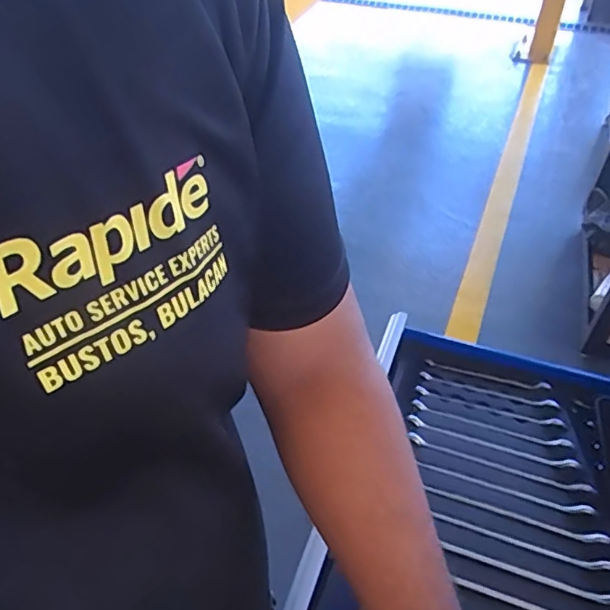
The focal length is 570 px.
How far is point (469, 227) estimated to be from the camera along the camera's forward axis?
2.296 m

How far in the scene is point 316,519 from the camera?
0.392 meters

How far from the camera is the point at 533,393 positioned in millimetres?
686

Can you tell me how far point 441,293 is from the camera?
2130mm

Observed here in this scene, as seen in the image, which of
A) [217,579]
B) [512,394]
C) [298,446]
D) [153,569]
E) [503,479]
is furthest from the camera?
[512,394]

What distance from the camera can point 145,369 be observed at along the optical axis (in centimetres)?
21.2

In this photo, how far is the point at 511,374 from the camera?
27.97 inches

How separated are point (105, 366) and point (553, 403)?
59.9 cm

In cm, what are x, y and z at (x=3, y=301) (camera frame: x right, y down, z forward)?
(-9.4, -0.1, 17.6)

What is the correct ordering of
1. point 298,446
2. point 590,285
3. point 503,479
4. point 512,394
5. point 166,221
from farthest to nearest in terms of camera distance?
1. point 590,285
2. point 512,394
3. point 503,479
4. point 298,446
5. point 166,221

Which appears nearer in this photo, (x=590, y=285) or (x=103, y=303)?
(x=103, y=303)

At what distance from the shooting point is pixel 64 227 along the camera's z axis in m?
0.183

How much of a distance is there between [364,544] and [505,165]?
2.531 m

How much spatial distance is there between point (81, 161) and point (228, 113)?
62 mm

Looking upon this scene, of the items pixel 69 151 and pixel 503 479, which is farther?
pixel 503 479

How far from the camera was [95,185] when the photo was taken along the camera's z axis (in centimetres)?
18.8

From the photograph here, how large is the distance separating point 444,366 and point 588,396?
0.171m

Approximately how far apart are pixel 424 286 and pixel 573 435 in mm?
1552

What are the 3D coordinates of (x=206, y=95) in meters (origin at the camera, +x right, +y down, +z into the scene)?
(-0.037, -0.078, 0.210)

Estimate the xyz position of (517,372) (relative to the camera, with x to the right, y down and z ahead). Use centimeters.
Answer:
(26.7, 8.4, 70.9)

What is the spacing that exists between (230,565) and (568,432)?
1.495 feet

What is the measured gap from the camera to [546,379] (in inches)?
27.40

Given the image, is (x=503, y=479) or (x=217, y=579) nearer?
(x=217, y=579)
